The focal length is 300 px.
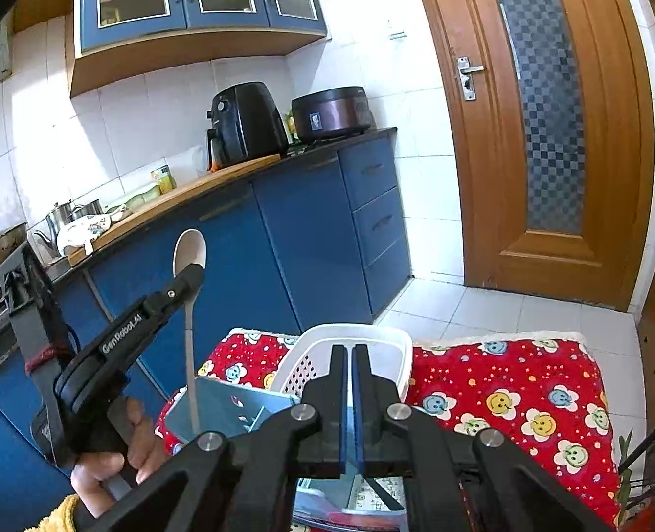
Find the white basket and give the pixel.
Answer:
(346, 343)

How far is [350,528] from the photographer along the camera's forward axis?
0.174m

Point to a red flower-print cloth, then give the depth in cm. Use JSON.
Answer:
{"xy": [507, 392], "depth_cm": 26.6}

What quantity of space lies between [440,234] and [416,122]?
538 mm

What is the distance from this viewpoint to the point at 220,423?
0.751 ft

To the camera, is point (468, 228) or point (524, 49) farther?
point (468, 228)

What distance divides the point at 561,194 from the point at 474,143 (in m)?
0.409

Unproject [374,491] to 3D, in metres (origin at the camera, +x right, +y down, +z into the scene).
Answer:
(0.040, 0.206, 0.215)

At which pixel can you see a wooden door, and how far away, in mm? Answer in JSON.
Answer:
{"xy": [541, 108], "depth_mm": 780}

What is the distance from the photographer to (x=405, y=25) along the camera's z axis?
0.916 metres

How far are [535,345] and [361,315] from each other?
0.950 metres

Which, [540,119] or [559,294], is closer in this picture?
[540,119]

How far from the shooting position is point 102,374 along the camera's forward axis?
0.121 meters

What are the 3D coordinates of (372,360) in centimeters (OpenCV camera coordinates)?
(5.0, 10.5, 32.1)

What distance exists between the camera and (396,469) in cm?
6.2

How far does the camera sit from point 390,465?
6.2 cm

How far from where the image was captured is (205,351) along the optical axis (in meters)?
0.697

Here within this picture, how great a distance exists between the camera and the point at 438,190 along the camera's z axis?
124.9 centimetres

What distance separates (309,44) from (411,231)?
1.099 meters

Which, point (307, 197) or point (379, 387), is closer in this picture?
point (379, 387)
